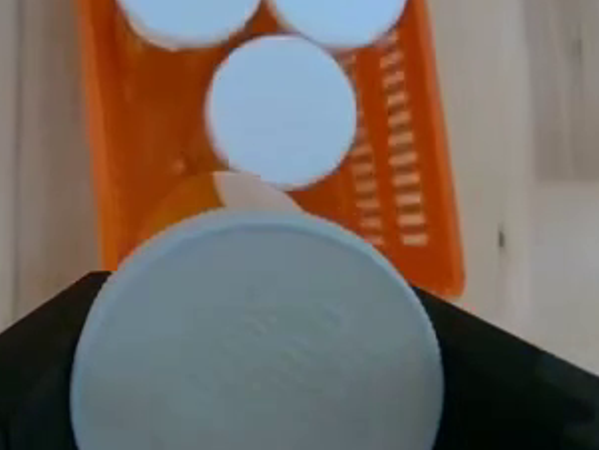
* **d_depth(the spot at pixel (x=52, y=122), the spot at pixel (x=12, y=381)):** 16.8 centimetres
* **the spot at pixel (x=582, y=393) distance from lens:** 7.1 centimetres
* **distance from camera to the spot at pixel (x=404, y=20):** 22.2 centimetres
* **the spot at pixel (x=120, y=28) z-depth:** 22.9 centimetres
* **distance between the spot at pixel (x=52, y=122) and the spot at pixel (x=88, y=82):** 5.9 centimetres
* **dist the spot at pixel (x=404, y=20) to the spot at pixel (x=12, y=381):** 19.1 centimetres
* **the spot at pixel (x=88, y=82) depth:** 18.3 centimetres
